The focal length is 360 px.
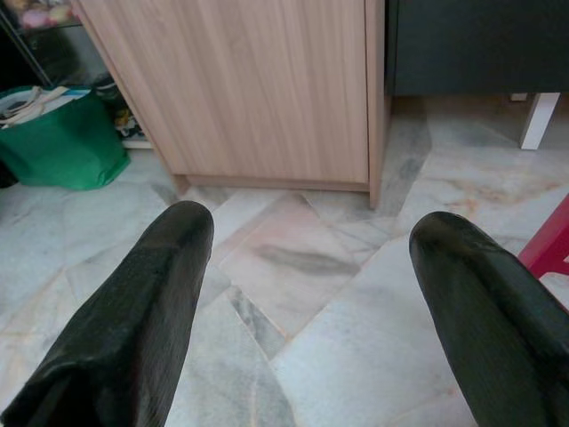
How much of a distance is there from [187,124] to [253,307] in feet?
1.520

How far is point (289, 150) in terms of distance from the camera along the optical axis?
2.801 ft

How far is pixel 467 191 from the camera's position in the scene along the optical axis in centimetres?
90.8

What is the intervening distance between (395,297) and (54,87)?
1.260 metres

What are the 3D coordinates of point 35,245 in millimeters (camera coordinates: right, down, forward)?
(-742, 96, 1052)

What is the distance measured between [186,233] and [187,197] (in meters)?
1.037

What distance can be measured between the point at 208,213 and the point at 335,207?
33.84 inches

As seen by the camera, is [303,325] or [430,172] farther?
[430,172]

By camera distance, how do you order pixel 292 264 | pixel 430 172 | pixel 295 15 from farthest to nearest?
pixel 430 172 > pixel 292 264 > pixel 295 15

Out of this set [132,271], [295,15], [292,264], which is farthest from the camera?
[292,264]

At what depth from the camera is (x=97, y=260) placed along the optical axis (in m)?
0.967

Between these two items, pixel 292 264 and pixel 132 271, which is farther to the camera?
pixel 292 264

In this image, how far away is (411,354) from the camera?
2.174ft

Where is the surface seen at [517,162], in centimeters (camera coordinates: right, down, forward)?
(61.5, -13.6, 94.6)

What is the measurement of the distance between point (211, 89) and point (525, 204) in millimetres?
780

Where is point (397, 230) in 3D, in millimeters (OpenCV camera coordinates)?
(267, 42, 861)

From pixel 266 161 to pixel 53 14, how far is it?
79.7cm

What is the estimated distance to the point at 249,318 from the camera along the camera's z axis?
0.770 meters

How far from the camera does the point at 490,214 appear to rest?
0.847 m

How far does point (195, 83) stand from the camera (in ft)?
2.549

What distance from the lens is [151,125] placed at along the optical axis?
907 millimetres

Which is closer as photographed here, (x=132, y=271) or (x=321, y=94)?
(x=132, y=271)

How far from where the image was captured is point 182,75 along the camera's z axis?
30.28 inches
